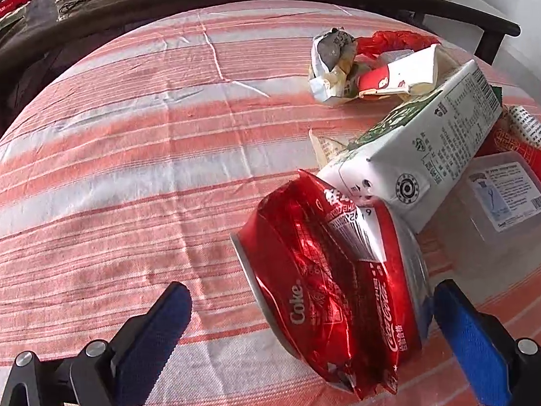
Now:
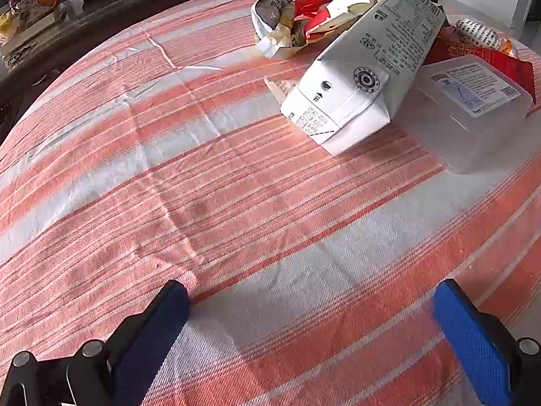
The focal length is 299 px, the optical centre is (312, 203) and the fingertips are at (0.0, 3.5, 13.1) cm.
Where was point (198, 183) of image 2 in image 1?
[220, 224]
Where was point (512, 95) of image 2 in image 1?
[540, 208]
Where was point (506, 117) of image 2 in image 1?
[527, 230]
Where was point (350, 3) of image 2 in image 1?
[413, 82]
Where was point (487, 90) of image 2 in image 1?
[518, 200]
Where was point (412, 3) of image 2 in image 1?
[474, 96]
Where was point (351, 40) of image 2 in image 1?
[405, 140]
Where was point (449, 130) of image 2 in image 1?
[469, 232]
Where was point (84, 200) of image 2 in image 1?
[104, 201]
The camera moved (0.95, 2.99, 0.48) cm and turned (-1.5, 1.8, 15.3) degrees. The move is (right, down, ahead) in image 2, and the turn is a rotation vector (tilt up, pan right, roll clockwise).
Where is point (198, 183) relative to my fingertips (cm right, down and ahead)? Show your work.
Same point in image 1: (220, 224)
Lens distortion: small
With the camera's turn undone = (220, 224) rotated by (1.5, -1.8, -15.3) degrees = (218, 241)
Disparity in y = 241 - 183 = 58 px
Pixels from centre = 241 - 203 = 38 px
Depth = (focal length * move down - pixels from centre * move ahead) / disparity = (299 * 2.99 - 38 * 0.48) / 58 = (894.01 - 18.24) / 58 = 875.77 / 58 = 15.1 cm
Right of the camera: about -6.1 cm
Down from the camera: about -1.1 cm
Offset = (right, down, depth) - fingertips = (-6.1, -1.1, 15.1) - (0.0, 3.5, 13.1) = (-6.1, -4.6, 2.0) cm
Between the fingers? no
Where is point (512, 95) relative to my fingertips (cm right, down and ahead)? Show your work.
Same point in image 1: (540, 208)
Lens distortion: too large to triangulate
Depth by eye: about 15.0 cm
Right of the camera: about 12.8 cm
Down from the camera: about -6.9 cm
Offset = (right, down, depth) - fingertips = (12.8, -6.9, 15.0) - (0.0, 3.5, 13.1) = (12.8, -10.4, 1.9) cm
Between the fingers? no
